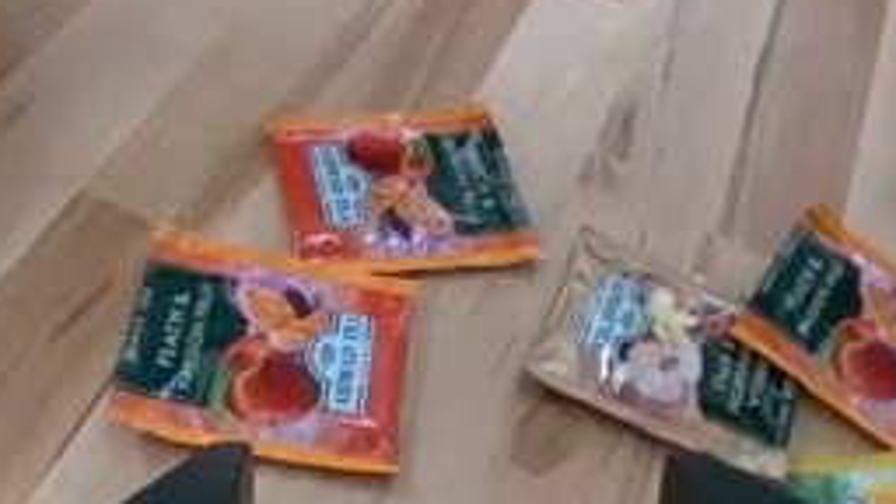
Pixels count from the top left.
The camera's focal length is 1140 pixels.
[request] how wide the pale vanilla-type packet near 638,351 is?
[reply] approx. 0.075 m
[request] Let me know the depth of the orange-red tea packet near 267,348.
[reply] approx. 0.306 m
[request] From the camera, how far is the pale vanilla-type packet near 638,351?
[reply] approx. 0.326 m
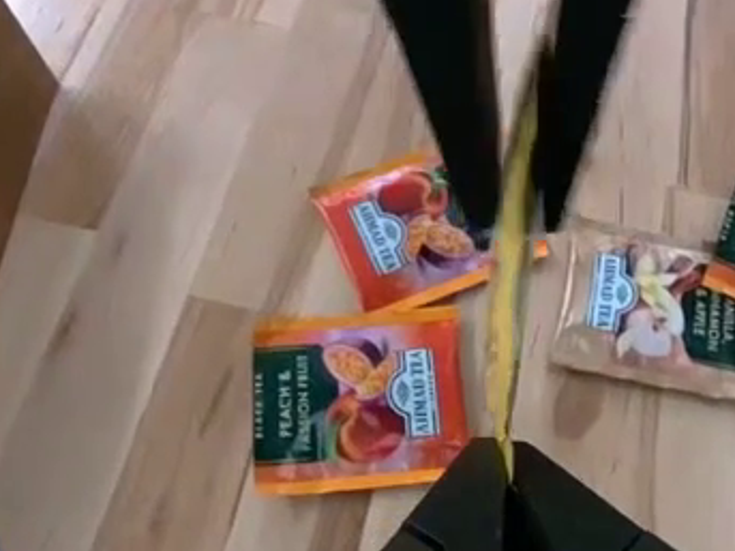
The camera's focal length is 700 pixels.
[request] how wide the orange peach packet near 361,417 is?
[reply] approx. 0.074 m
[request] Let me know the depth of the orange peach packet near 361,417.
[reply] approx. 0.246 m
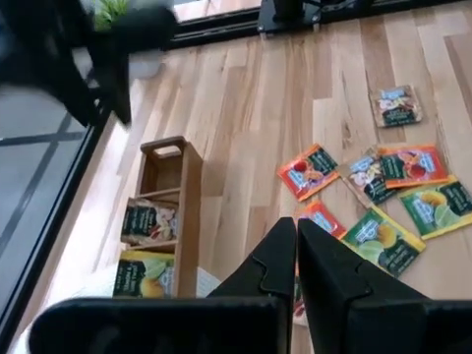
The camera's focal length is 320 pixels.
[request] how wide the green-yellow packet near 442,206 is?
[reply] approx. 0.074 m
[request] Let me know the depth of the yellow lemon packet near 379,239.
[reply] approx. 0.381 m
